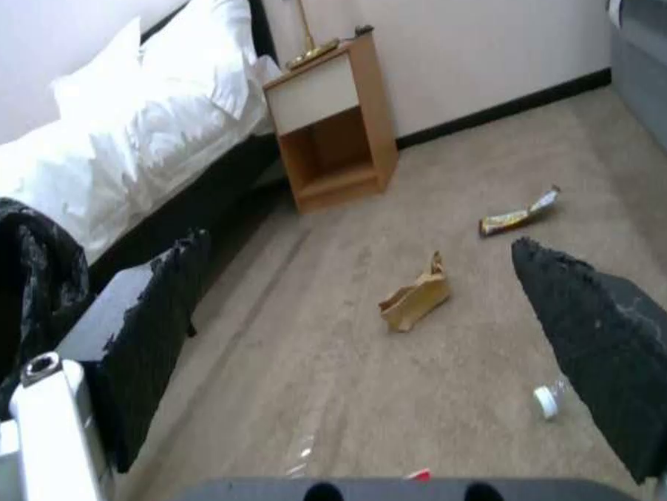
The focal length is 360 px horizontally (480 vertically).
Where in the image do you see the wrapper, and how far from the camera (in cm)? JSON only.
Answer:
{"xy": [518, 214], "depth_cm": 94.5}

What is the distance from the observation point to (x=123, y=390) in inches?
3.03

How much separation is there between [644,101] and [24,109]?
130.41 inches

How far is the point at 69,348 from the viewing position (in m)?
0.077

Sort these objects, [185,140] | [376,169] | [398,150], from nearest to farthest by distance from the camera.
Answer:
[185,140]
[376,169]
[398,150]

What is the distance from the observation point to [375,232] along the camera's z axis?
47.95 inches

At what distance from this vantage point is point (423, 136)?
5.544 ft

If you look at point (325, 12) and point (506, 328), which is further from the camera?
point (325, 12)

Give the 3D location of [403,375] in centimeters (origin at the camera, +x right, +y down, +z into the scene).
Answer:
(13.9, 18.6, 71.8)

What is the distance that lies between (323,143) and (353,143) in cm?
15.3

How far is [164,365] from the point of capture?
0.093m

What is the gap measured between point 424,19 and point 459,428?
52.90 inches

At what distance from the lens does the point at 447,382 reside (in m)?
0.669

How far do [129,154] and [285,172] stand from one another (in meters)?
1.133

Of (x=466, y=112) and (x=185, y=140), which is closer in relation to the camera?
(x=185, y=140)

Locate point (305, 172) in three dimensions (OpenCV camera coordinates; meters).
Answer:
(-0.132, -0.273, 1.659)

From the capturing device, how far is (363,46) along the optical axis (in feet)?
4.655

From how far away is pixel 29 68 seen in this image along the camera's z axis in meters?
2.251
